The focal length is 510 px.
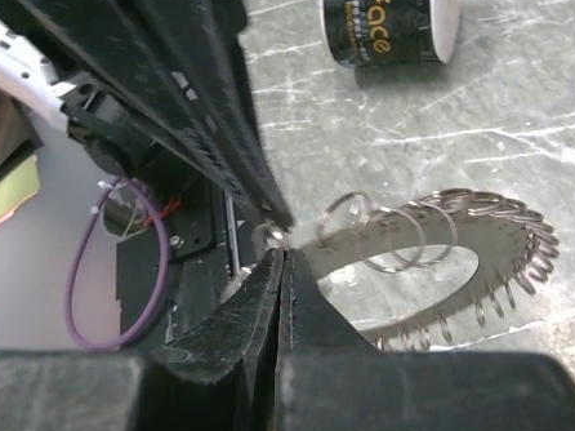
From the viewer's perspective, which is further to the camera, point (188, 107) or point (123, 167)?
point (123, 167)

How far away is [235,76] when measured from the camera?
19.0 cm

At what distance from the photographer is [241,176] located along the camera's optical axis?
15.6 centimetres

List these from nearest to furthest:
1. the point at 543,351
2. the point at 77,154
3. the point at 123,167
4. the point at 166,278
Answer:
the point at 543,351 → the point at 123,167 → the point at 166,278 → the point at 77,154

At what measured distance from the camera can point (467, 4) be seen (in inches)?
19.43

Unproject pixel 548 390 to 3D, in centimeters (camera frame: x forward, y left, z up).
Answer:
(3.2, -1.7, -1.1)

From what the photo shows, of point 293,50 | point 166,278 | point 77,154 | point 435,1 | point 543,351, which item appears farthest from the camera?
point 77,154

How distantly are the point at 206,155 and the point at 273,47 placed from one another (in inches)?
18.60

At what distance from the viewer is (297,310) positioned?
9.8 cm

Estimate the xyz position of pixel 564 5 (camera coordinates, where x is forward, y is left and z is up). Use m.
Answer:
(0.444, -0.252, 0.191)

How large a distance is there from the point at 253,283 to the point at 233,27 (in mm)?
115

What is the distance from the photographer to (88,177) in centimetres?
61.2

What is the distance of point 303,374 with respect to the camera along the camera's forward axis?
3.3cm

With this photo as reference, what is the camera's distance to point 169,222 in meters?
0.51

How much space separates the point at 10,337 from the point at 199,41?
20.22 inches

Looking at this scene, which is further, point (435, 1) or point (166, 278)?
point (166, 278)

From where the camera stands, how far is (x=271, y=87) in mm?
558

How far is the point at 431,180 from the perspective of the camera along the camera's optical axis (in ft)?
1.38

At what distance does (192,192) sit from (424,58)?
0.26 metres

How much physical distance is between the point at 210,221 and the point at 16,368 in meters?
0.46

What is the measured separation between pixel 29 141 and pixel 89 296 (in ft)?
0.96

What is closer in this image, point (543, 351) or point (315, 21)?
point (543, 351)

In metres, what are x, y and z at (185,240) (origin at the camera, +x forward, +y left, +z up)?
(0.493, 0.099, -0.024)
